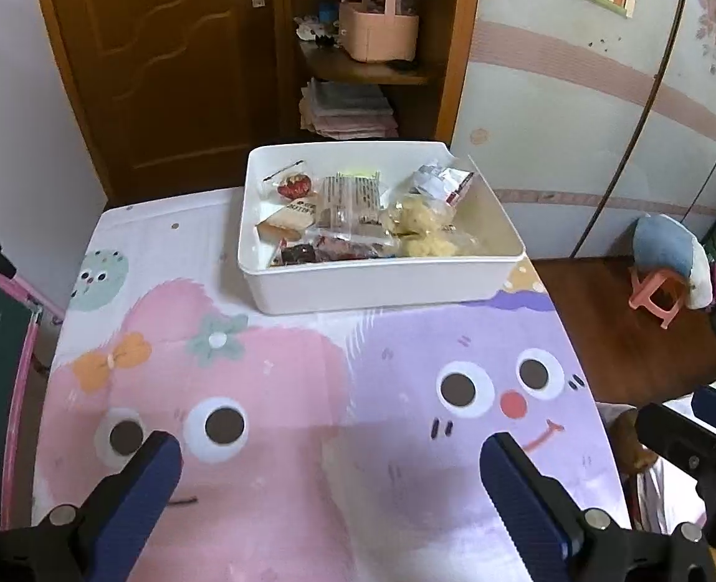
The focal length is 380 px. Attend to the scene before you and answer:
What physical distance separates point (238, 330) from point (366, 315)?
0.485 feet

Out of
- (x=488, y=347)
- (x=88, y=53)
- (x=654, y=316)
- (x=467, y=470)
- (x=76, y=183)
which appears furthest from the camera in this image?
(x=654, y=316)

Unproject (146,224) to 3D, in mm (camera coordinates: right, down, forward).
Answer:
(-325, -110, 525)

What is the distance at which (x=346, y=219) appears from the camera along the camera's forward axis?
0.459 metres

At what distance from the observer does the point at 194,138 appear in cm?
142.2

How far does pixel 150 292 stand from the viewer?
0.445 meters

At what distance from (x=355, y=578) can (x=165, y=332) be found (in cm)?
33.7

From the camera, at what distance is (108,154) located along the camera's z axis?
52.79 inches

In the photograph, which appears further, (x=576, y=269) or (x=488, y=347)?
(x=576, y=269)

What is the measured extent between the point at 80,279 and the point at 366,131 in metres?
0.959

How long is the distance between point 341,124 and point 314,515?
1.116m

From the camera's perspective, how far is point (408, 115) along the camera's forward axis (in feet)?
3.520

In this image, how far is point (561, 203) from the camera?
1244mm

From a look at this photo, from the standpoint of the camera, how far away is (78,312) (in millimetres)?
416

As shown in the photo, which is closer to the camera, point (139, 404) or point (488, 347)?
point (139, 404)

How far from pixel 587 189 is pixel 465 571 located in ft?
4.441

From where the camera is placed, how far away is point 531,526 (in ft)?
0.243

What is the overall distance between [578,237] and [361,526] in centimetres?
152.4

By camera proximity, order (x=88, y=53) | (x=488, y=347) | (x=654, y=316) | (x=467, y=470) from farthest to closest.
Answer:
(x=654, y=316), (x=88, y=53), (x=488, y=347), (x=467, y=470)

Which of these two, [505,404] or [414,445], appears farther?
[505,404]

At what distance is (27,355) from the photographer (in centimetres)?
50.4

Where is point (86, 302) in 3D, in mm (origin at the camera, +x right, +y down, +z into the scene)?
(-367, 6, 428)

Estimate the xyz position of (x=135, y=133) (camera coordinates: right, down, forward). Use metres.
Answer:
(-0.906, -0.690, 1.314)
